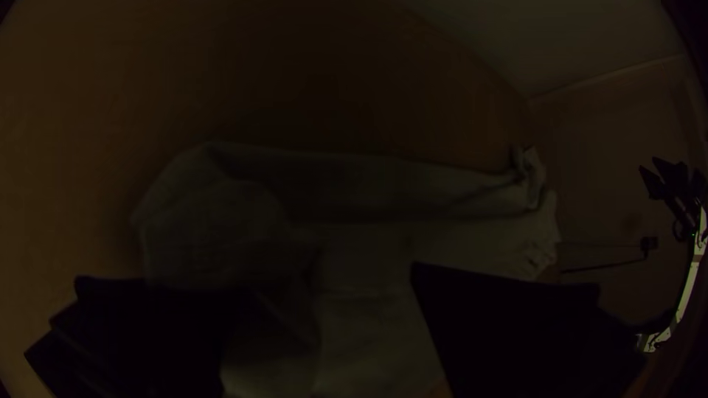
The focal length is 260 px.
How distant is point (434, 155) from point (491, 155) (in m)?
0.149

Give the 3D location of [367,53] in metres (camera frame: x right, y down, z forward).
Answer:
(0.024, -0.121, 0.181)

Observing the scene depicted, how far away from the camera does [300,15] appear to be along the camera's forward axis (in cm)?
14.9

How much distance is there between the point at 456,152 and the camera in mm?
225

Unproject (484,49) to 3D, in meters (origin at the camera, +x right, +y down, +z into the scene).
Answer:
(0.335, -0.348, 0.433)

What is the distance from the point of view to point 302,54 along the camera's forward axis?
14.5cm

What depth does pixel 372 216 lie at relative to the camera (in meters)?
0.147

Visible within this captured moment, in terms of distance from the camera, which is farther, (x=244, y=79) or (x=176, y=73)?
(x=244, y=79)

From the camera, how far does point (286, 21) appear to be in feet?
0.465

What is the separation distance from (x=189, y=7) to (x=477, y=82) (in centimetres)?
37.9

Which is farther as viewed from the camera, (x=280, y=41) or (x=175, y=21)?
(x=280, y=41)

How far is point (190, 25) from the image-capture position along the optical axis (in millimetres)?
104

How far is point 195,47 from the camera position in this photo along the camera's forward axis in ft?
0.347

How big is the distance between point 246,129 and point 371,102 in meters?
0.094

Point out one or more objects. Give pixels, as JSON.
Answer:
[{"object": "cloth", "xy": [368, 258]}]

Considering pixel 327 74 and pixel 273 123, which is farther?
pixel 327 74

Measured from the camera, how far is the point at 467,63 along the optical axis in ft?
1.026

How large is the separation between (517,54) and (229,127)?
69.5 cm
